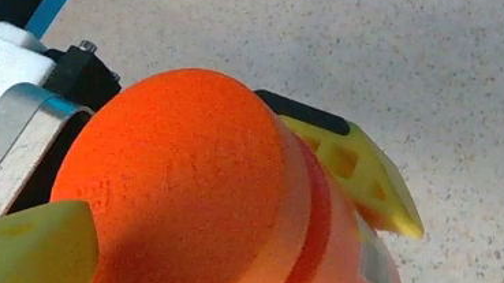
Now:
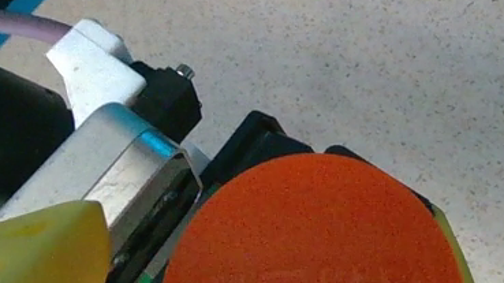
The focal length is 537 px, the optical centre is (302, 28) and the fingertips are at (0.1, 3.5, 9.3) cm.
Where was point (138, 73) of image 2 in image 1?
[50, 58]
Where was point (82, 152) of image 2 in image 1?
out of view
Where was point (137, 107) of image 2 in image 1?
[47, 85]
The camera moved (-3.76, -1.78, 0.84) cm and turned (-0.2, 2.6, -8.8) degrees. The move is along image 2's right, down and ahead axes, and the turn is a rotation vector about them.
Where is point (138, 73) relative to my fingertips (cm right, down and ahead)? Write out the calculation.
Same point in image 1: (50, 58)
Lens distortion: small
Corrected for the turn = (50, 58) rotated by (0.2, -2.6, 8.8) degrees = (18, 15)
Disparity in x = 18 - 138 = -120 px
Pixels from centre = 18 - 302 = -284 px
Depth = (focal length * move right - pixels from centre * move ahead) / disparity = (537 * (-3.76) - (-284) * 0.84) / (-120) = (-2019.12 - (-238.56)) / (-120) = -1780.56 / (-120) = 14.8 cm
Right of the camera = (x - centre x) * depth / focal length = (138 - 302) * 14.8 / 537 = -4.5 cm
Down from the camera = (y - centre y) * depth / focal length = (73 - 28) * 14.8 / 537 = 1.2 cm
Offset = (right, down, depth) - fingertips = (-4.5, 1.2, 14.8) - (0.1, 3.5, 9.3) = (-4.6, -2.3, 5.5) cm
If I closed now, would that point be between the fingertips? no
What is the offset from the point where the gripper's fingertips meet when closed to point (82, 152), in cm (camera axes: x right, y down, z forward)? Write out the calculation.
Same point in image 1: out of view, so can't triangulate
Depth by eye ~ 11.9 cm
Right of the camera = (x - centre x) * depth / focal length = (82 - 302) * 11.9 / 537 = -4.9 cm
Down from the camera = (y - centre y) * depth / focal length = (152 - 28) * 11.9 / 537 = 2.7 cm
Offset = (right, down, depth) - fingertips = (-4.9, 2.7, 11.9) - (0.1, 3.5, 9.3) = (-5.0, -0.8, 2.6) cm
If I closed now, would that point be between the fingertips? no
